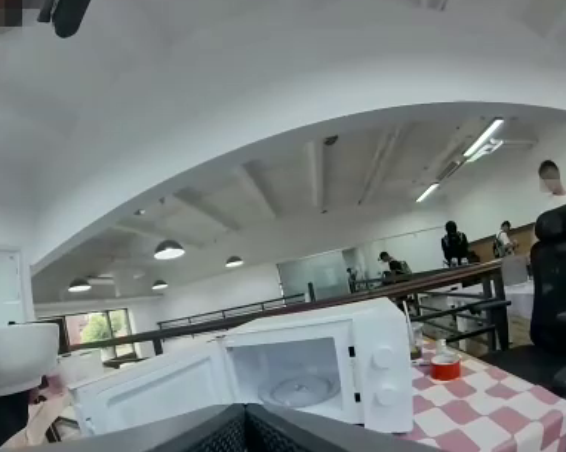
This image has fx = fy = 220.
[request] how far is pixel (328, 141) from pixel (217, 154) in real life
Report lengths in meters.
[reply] 1.846 m or so.
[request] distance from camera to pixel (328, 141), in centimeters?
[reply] 307.0 cm, roughly.
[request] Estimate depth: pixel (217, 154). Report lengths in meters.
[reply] That's 1.697 m.
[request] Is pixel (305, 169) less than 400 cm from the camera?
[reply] No.
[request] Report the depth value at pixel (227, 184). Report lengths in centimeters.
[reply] That's 503.9 cm.
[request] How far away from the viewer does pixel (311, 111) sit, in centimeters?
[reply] Pixel (311, 111) sits about 167.1 cm away.
